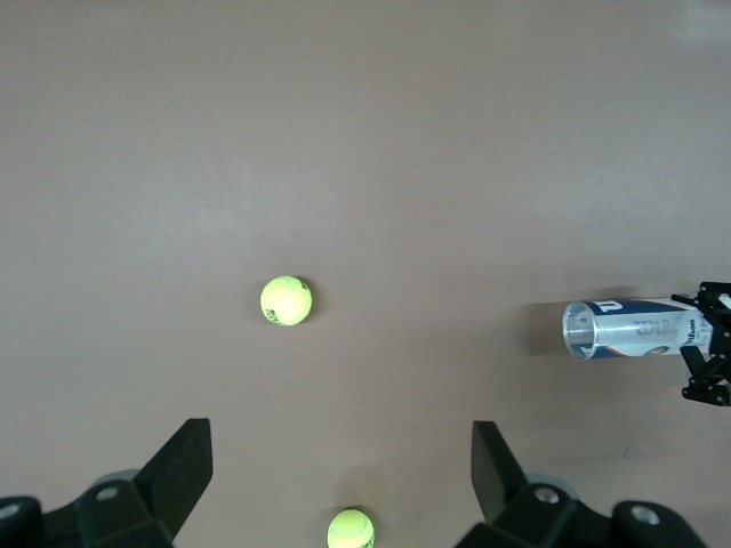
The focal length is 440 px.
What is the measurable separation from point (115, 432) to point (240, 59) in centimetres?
57.8

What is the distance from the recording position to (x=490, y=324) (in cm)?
64.0

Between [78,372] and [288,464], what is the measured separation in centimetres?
34.3

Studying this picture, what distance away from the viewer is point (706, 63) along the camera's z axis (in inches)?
23.72

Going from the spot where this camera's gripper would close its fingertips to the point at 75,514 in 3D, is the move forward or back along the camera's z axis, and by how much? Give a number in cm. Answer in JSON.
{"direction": "back", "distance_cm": 6.3}

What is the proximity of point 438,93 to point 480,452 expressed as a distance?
57.2 centimetres

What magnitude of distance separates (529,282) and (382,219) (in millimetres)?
230

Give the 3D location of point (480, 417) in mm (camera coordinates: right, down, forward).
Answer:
(164, 205, 653)

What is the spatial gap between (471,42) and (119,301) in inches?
24.53

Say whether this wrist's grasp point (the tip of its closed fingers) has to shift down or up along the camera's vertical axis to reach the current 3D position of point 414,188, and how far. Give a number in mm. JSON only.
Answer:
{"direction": "up", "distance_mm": 189}

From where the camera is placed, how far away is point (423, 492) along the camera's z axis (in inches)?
26.20

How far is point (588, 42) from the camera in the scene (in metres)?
0.60

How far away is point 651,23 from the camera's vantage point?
59.9 cm

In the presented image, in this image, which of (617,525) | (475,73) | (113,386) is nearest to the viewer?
(617,525)

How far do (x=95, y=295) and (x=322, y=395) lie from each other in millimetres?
366

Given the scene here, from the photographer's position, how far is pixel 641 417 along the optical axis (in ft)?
2.13

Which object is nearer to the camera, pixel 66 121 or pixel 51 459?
pixel 66 121

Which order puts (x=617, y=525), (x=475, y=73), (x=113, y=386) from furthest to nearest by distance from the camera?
(x=113, y=386), (x=475, y=73), (x=617, y=525)

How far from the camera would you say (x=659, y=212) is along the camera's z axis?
0.62m

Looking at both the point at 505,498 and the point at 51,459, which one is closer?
the point at 505,498

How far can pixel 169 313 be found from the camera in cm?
64.7

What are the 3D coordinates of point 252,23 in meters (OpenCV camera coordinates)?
(-0.161, -0.354, 0.608)

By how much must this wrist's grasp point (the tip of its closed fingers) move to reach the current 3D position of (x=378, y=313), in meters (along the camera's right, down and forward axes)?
(0.024, -0.012, 0.477)

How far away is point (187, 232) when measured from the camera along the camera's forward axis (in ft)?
2.08

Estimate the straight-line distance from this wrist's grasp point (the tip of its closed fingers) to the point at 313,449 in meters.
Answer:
0.54

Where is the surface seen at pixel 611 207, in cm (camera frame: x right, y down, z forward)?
(34.3, -10.2, 62.2)
